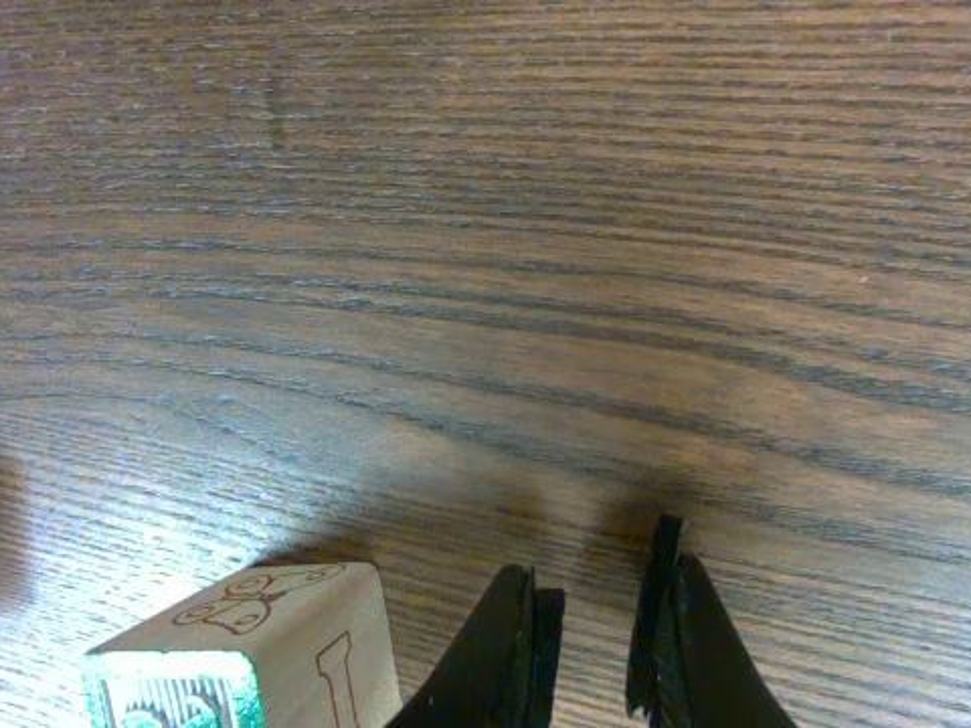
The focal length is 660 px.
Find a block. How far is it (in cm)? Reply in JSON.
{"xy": [266, 656], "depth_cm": 8.7}
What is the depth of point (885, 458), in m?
0.090
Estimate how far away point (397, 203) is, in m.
0.105
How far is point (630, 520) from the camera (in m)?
0.100
